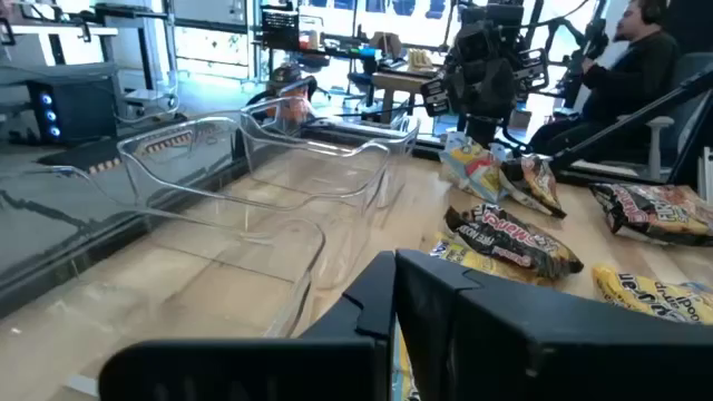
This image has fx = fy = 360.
<question>Which way do you tap the yellow Maruchan packet located at [674, 302], right or left in this view, to open the gap between it and the black-and-red Maruchan noodle packet located at [501, 237]?</question>
<answer>Right</answer>
<question>If I slice the image with a vertical cut through the gripper, which piece, right or left, would contain the black-and-red Maruchan noodle packet located at [501, 237]?</question>
<answer>Right</answer>
<question>To line up the gripper with the yellow Maruchan packet located at [674, 302], which way, right or left, should the gripper be moved in the camera's view?</question>
<answer>Right</answer>
